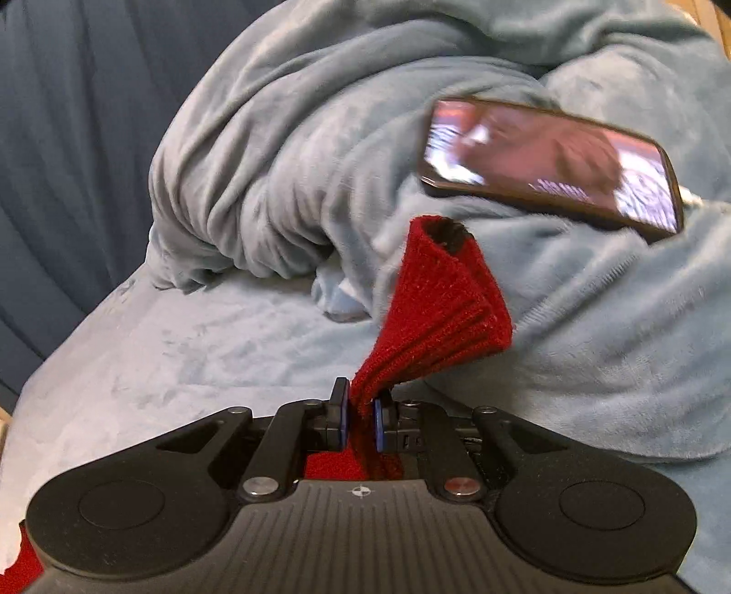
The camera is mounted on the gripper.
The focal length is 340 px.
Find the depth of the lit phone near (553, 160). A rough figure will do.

about 0.14 meters

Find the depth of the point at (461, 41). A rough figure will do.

about 0.26 meters

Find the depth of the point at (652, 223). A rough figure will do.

about 0.12 meters

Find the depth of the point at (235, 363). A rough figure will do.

about 0.38 meters

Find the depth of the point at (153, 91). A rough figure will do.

about 0.79 meters

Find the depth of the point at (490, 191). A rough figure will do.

about 0.15 meters

